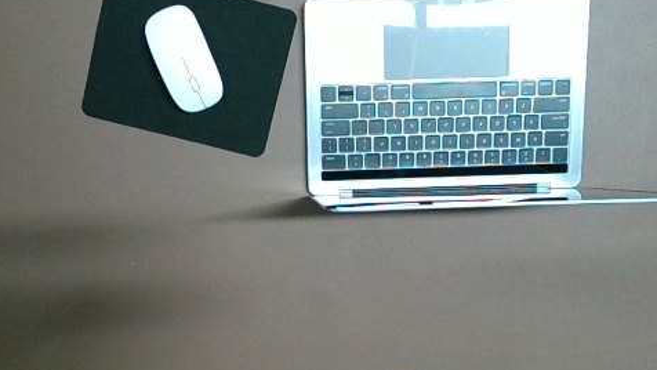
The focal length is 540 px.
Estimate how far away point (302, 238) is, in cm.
60.5
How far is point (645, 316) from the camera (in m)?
0.615
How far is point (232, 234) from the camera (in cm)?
60.5
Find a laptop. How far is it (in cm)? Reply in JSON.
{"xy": [446, 98], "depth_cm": 57.6}
